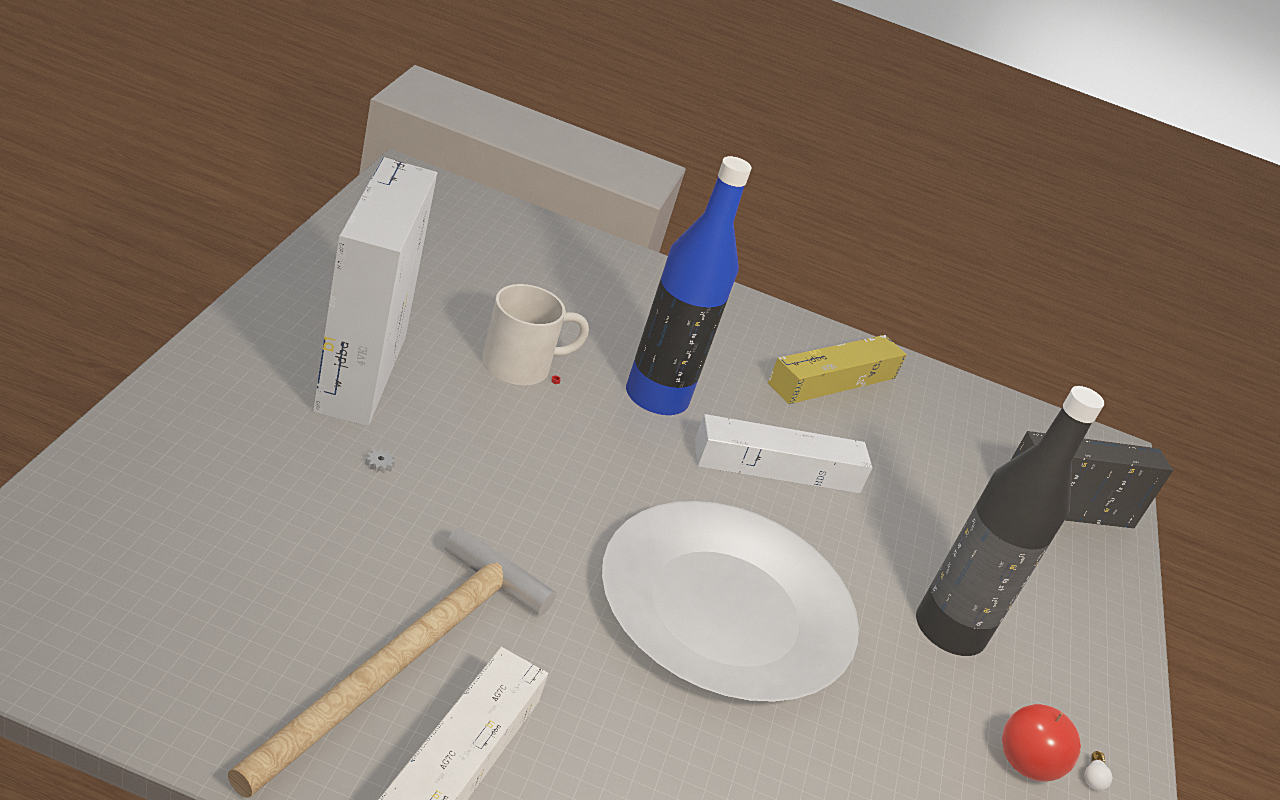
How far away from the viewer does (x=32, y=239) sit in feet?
9.365

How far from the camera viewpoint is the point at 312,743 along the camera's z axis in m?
1.016

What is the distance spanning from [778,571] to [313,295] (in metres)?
0.606

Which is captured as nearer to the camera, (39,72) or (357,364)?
(357,364)

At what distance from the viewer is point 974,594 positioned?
125.8 centimetres

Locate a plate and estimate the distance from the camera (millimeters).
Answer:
(730, 601), 1273 millimeters

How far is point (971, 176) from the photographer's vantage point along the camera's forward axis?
445.4 cm

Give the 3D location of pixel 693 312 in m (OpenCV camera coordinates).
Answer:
(0.057, -0.093, 1.400)

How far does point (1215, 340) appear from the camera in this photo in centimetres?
397.0

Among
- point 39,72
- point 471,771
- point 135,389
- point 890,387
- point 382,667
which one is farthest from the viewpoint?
point 39,72

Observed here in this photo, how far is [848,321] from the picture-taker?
3.490 metres

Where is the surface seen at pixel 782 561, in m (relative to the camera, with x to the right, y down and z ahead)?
(0.143, 0.162, 1.328)

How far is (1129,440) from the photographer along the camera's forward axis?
1704mm

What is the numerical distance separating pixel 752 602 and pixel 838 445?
0.837 ft

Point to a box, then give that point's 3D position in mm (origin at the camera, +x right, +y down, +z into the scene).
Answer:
(836, 369), at (234, -36, 1578)

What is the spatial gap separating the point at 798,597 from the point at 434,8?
11.543 feet

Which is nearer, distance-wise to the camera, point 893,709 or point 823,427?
point 893,709

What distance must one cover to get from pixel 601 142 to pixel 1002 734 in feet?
5.635

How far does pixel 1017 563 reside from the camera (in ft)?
4.026
